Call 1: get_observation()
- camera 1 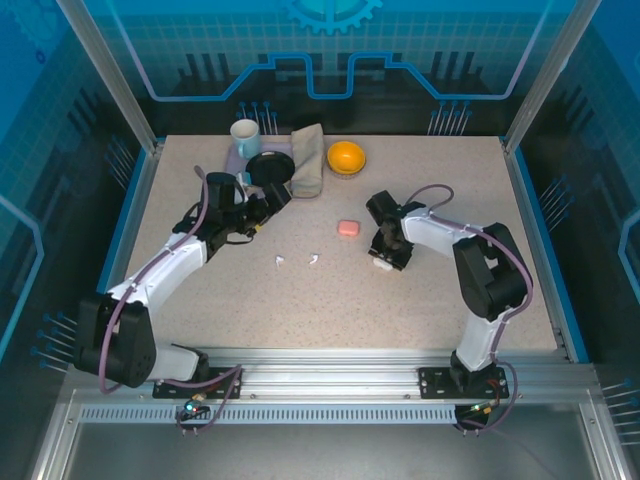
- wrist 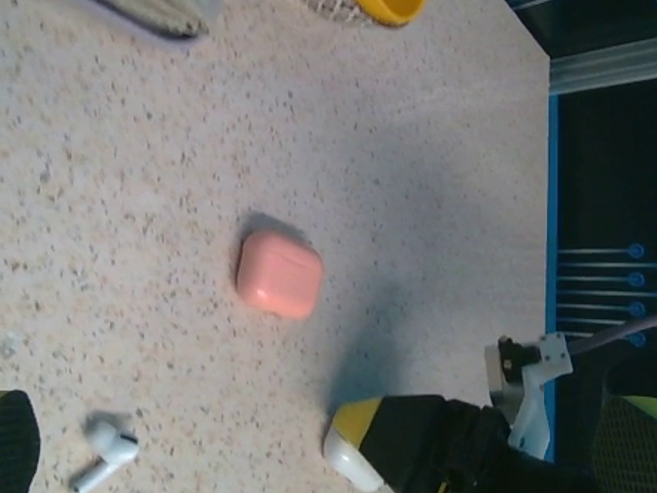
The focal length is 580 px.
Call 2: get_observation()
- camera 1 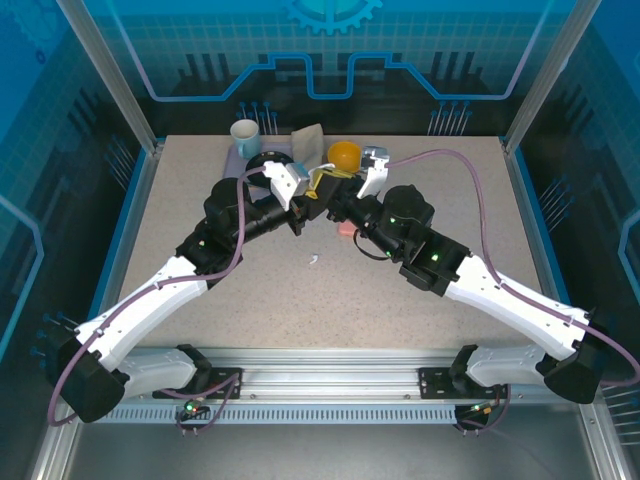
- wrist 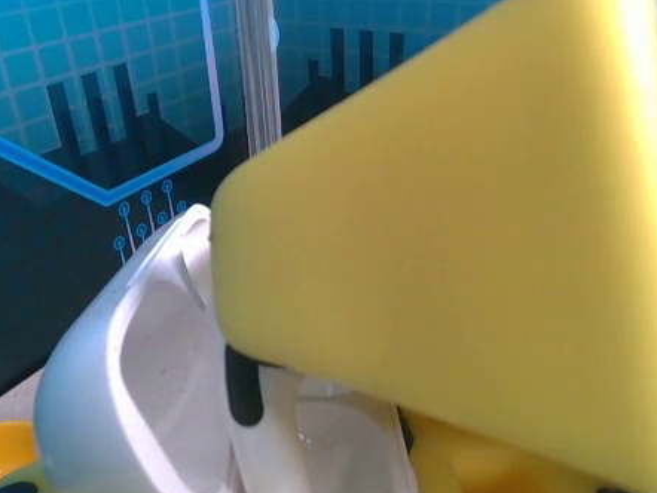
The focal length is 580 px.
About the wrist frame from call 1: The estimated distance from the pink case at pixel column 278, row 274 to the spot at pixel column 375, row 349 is 14.1 cm.
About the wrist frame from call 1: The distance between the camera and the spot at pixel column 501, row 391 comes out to 36.5 cm.
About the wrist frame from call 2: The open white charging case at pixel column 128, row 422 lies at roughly 4.7 cm from the camera.
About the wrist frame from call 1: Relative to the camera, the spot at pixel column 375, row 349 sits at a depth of 43.4 cm.
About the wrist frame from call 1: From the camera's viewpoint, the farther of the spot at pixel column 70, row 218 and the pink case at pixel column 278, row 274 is the pink case at pixel column 278, row 274.
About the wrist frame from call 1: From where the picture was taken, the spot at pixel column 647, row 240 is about 74.2 cm away.
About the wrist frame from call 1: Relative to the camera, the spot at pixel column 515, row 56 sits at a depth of 68.5 cm.
